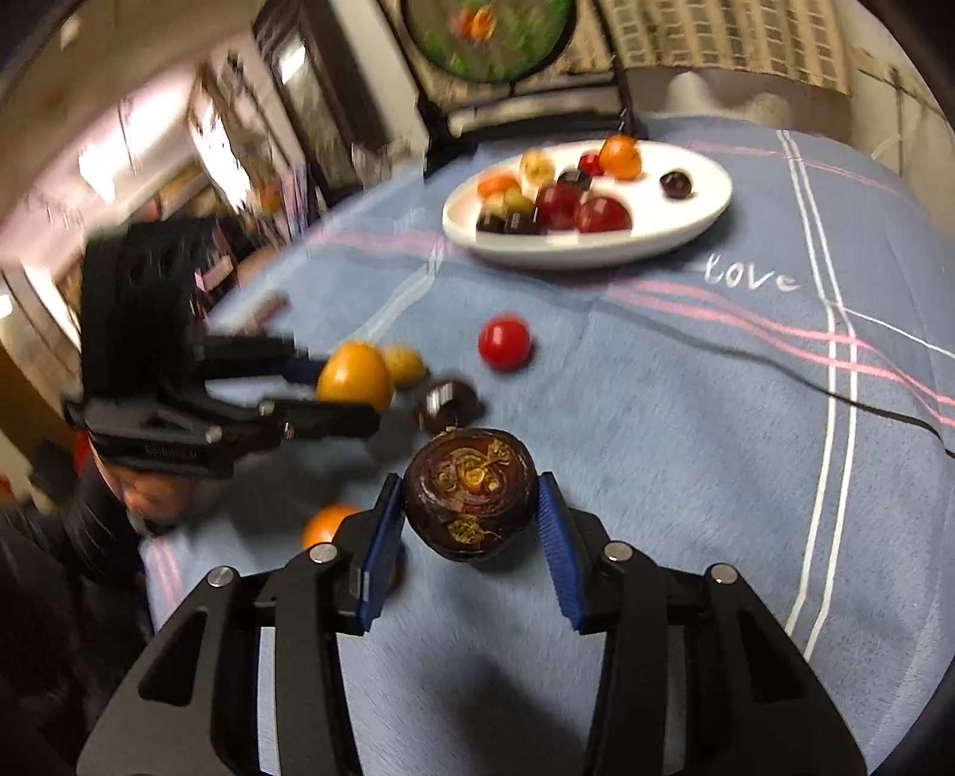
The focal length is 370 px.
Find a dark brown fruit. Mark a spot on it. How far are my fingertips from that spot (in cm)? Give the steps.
Where the fingertips would meet: pixel (476, 491), depth ≈ 12.9 cm
Dark brown fruit: pixel (470, 494), depth ≈ 10.9 cm
Forward = object depth - fingertip depth = 10.9 - 12.9 = -2.0 cm
Right of the fingertips ≈ -0.2 cm
Down from the fingertips ≈ -0.5 cm
Distance = √(forward² + right² + down²) = √((-2.0)² + (-0.2)² + (-0.5)²) = 2.1 cm
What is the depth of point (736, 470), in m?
0.116
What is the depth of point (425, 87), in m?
0.475
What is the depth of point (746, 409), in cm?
12.8
